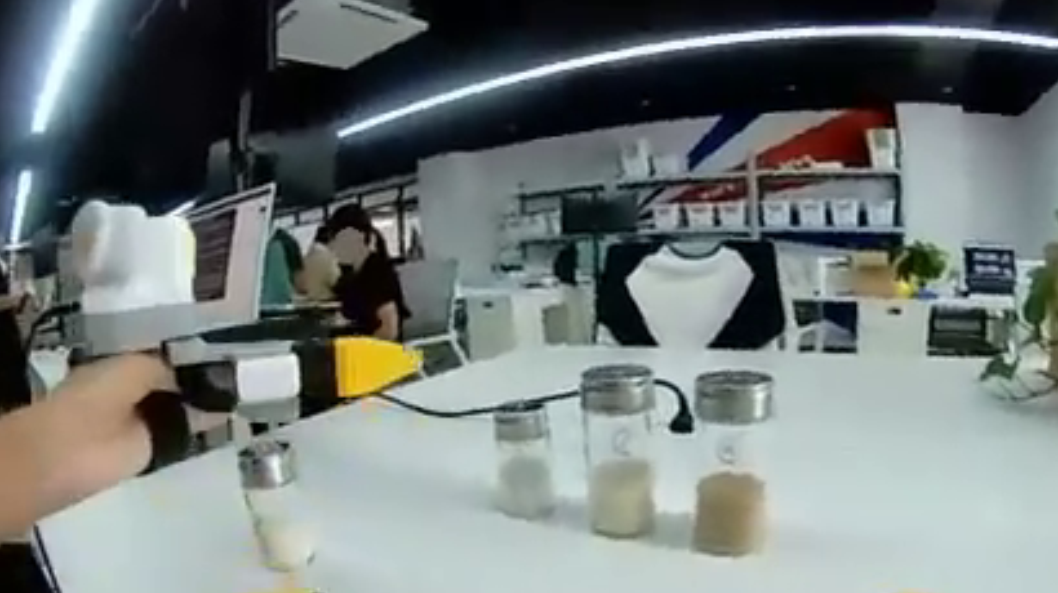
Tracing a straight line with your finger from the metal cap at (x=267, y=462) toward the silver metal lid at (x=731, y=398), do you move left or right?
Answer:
right
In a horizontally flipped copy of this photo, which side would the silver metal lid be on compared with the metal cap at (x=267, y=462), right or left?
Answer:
left
